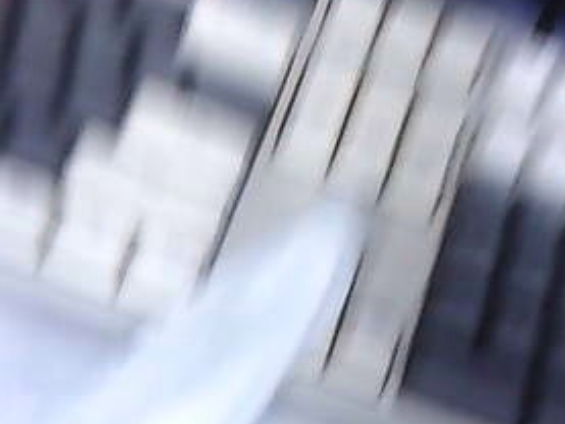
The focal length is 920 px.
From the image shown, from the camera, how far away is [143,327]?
11.24 inches

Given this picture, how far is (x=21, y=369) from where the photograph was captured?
297mm

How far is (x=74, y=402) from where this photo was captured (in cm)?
29.5

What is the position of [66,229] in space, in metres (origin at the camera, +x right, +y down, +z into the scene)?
(-0.063, 0.005, 0.279)

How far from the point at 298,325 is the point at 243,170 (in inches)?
1.99

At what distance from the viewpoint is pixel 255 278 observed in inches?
11.29

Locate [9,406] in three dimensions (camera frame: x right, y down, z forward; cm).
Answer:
(-8.1, 5.7, 29.3)

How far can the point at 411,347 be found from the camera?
0.29m

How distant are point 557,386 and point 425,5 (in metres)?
0.13

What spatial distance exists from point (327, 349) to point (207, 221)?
0.175 ft

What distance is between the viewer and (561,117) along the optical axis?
31.5cm

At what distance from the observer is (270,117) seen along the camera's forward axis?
11.76 inches

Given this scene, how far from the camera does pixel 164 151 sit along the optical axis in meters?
0.29

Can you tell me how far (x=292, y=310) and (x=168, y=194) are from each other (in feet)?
0.17

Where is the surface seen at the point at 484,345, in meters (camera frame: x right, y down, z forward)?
(0.063, 0.041, 0.292)

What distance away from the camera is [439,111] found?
309mm

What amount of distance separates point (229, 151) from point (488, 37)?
4.01 inches

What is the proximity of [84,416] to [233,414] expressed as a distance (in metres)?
0.04
